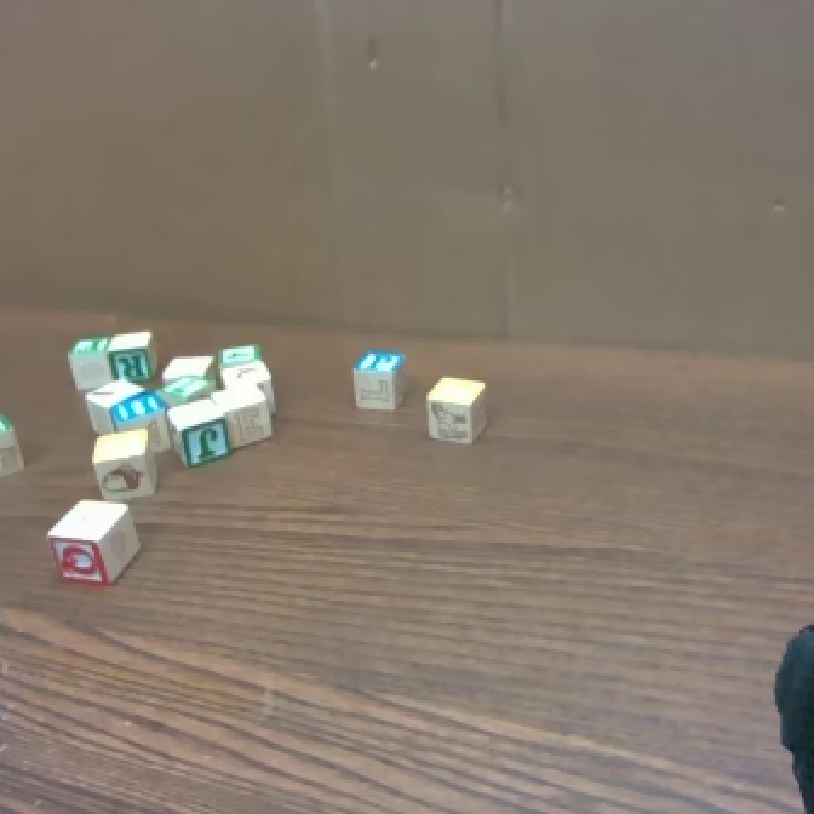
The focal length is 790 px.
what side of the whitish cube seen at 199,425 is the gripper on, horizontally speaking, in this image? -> Right.
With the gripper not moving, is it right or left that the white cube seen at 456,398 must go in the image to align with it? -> Left.
